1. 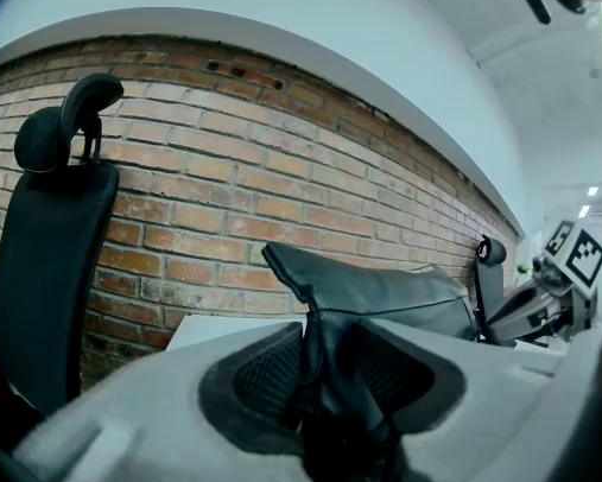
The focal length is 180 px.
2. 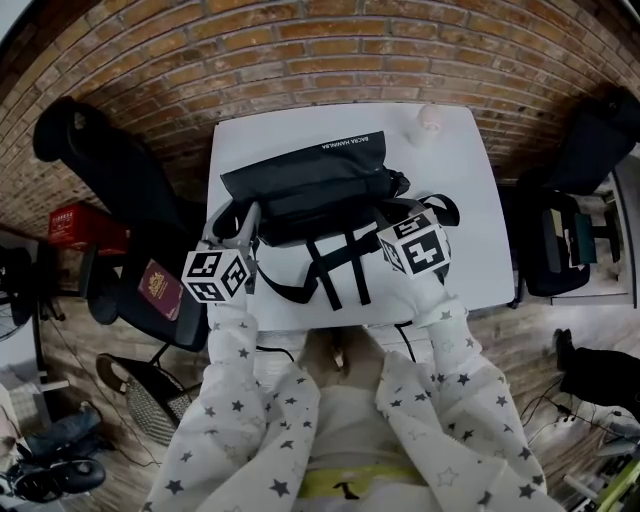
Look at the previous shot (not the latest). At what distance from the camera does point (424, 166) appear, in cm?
60.4cm
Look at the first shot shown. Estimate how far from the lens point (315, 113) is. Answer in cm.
45.1cm
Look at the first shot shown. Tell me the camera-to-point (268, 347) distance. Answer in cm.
7.4cm
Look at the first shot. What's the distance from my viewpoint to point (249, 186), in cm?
41.5cm
